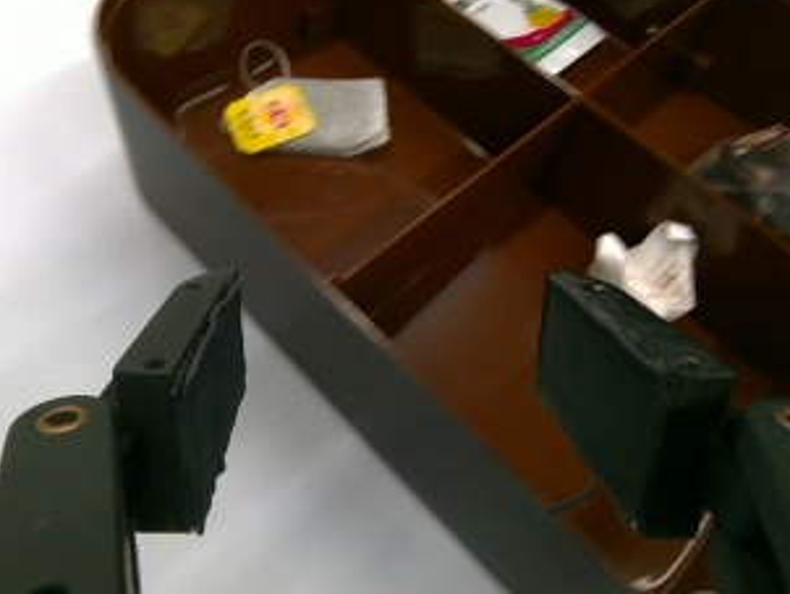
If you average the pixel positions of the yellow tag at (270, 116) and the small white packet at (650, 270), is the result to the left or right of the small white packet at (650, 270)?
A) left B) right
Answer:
A
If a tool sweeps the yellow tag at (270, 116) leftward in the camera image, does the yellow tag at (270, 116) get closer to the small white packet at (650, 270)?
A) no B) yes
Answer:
A
